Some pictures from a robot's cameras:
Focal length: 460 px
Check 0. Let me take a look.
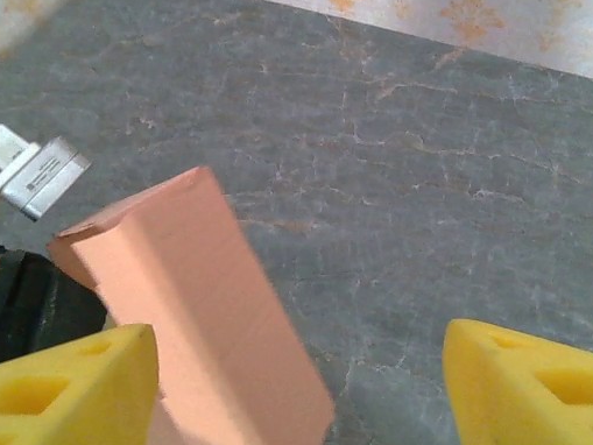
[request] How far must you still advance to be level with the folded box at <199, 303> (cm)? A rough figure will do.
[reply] Still 3 centimeters.
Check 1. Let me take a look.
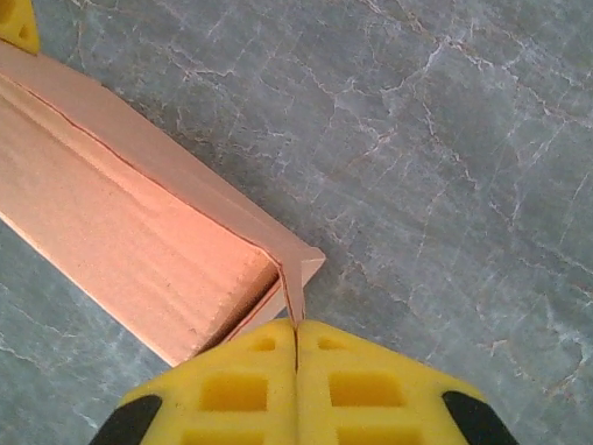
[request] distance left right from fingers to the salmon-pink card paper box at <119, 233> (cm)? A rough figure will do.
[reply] Looks like 5 centimeters to the left.
